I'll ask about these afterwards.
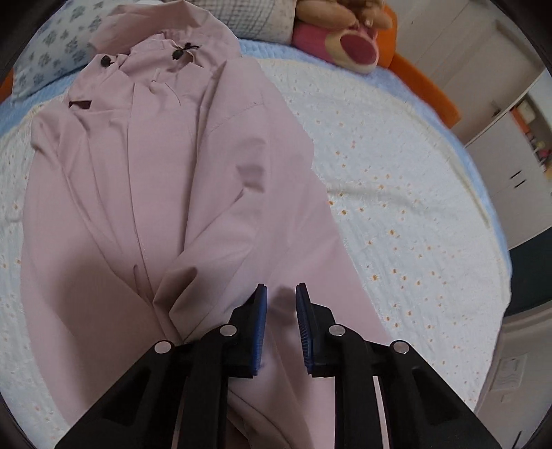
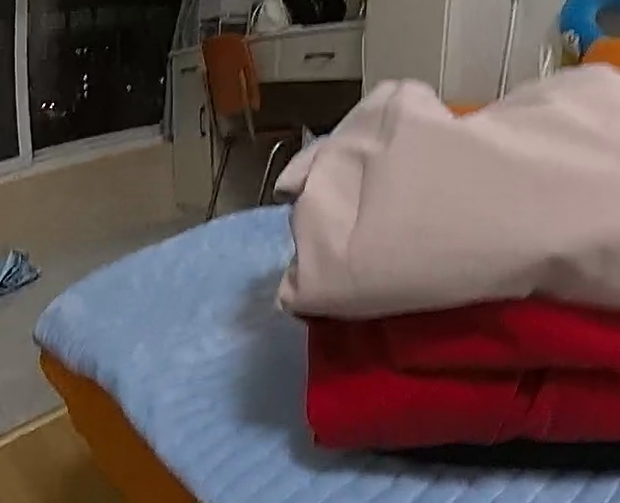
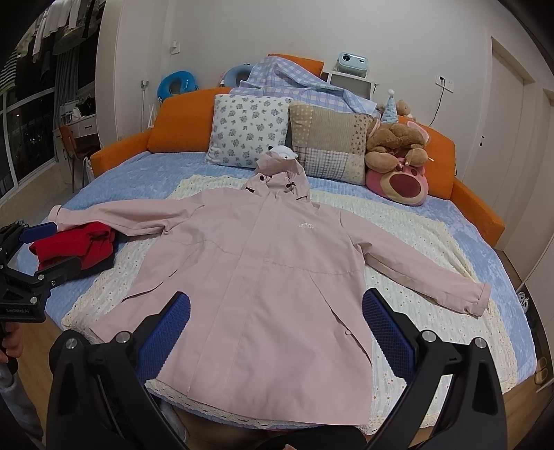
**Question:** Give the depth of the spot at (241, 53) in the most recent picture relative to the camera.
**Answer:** It's roughly 42.2 in from the lens.

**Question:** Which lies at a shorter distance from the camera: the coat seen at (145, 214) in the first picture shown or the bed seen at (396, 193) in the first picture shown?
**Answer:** That's the coat.

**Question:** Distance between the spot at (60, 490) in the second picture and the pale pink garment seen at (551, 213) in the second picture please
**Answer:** 39.5 in or so.

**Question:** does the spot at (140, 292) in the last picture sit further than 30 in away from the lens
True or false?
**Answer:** False

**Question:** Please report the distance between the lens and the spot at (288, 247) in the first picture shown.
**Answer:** About 6.0 in.

